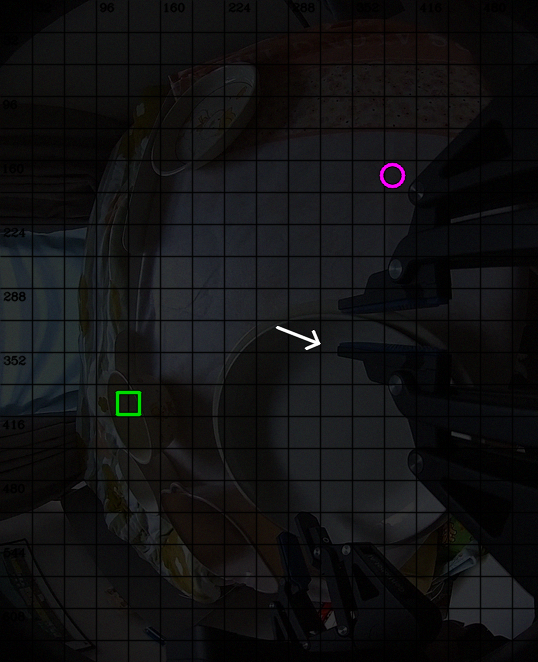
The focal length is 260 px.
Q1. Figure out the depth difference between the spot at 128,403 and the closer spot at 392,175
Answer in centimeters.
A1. Compared with the spot at 392,175, the spot at 128,403 is farther from the lens by 14.9 centimeters.

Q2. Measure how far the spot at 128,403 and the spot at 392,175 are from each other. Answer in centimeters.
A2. A straight line from the spot at 128,403 to the spot at 392,175 would be 39.9 centimeters long.

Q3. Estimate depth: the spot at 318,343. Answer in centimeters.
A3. The depth of the spot at 318,343 is 14.7 centimeters.

